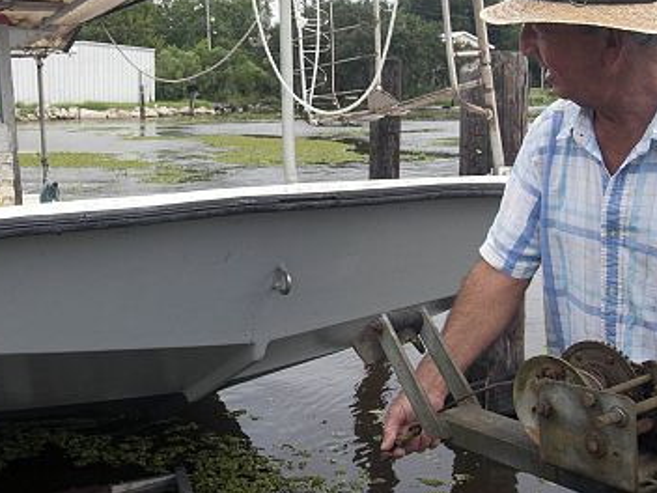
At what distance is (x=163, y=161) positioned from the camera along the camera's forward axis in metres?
21.2

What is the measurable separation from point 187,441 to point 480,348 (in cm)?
359

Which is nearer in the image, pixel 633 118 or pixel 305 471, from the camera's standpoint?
pixel 633 118

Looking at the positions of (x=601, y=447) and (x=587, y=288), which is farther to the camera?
(x=587, y=288)

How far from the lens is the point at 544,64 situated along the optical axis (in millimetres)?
1876

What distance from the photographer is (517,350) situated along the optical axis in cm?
610

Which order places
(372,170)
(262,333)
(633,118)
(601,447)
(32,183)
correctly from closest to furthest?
(601,447)
(633,118)
(262,333)
(372,170)
(32,183)

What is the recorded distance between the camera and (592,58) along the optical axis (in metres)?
1.86

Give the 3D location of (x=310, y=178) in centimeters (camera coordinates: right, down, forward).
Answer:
(-30, -113, 1609)

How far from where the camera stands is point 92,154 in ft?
76.3

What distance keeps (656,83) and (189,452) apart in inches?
154

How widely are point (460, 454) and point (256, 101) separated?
43327 millimetres

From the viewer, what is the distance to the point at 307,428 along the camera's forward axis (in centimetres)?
578

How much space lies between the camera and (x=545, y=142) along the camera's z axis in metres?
2.12

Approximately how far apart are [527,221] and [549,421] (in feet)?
2.92

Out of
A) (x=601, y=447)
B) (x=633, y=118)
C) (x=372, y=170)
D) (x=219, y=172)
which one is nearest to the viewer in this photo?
(x=601, y=447)

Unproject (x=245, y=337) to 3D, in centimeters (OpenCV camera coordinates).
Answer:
(-34, 36, 392)

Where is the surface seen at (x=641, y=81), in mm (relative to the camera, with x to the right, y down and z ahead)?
(595, -316, 1883)

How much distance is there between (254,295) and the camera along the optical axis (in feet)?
12.7

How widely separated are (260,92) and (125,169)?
28948mm

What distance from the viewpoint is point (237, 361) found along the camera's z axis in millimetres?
4088

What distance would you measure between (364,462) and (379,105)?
2151 millimetres

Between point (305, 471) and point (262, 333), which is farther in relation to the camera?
point (305, 471)
